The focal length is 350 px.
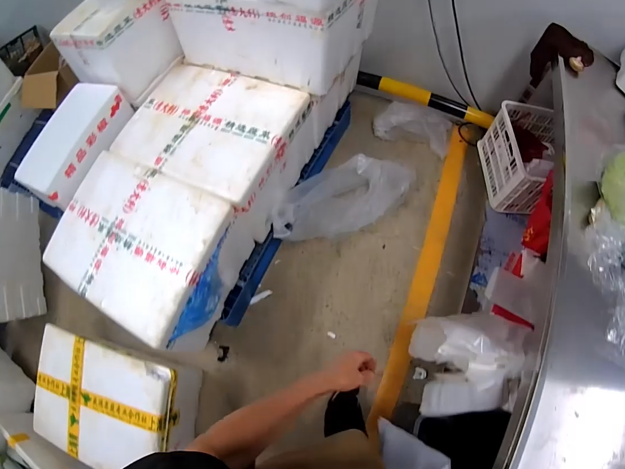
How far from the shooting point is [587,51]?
776 mm

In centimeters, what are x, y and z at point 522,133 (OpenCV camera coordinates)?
(85.0, -43.8, 120.4)

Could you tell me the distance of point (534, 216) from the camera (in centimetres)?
111.3

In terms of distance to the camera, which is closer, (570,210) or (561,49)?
(570,210)

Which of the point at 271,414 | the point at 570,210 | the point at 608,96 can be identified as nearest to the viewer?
the point at 271,414

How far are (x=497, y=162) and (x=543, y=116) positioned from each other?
329mm

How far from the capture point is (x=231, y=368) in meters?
1.266

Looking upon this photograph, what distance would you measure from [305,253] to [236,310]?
0.385 meters

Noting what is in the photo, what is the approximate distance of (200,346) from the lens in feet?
3.768

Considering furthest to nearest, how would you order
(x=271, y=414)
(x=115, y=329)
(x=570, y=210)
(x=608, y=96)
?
(x=115, y=329)
(x=608, y=96)
(x=570, y=210)
(x=271, y=414)

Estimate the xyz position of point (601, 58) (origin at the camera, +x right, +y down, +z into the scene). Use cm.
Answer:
(101.7, -68.0, 81.1)

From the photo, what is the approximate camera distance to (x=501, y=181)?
116.5 centimetres

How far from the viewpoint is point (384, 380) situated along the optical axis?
122.5 cm

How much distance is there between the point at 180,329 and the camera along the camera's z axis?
0.891m

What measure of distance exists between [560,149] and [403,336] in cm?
88.7

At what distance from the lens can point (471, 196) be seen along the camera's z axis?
4.793 ft

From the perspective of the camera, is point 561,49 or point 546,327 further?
point 561,49

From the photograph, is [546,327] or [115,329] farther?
[115,329]

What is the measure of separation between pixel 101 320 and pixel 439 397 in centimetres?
132.3

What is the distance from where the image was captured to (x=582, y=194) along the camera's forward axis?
0.582 metres

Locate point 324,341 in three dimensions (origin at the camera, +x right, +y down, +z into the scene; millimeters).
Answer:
(44, 412, 1295)

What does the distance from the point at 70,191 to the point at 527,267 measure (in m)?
1.691

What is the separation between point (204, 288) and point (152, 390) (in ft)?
1.268
